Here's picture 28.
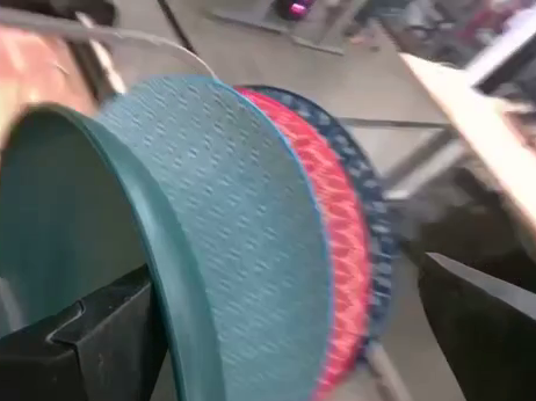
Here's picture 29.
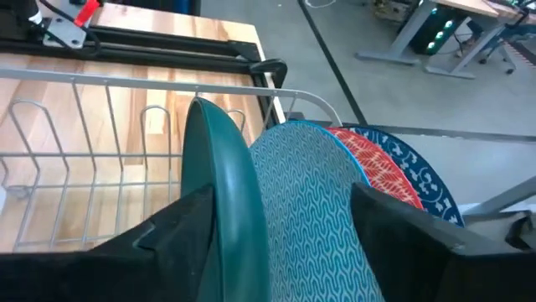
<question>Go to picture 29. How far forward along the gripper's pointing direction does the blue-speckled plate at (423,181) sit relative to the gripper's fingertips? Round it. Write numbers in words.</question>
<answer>three inches</answer>
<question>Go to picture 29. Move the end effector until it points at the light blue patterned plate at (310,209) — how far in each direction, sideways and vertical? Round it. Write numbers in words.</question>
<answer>right one inch and down two inches</answer>
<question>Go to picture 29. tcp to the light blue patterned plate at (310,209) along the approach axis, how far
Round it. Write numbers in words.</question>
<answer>three inches</answer>
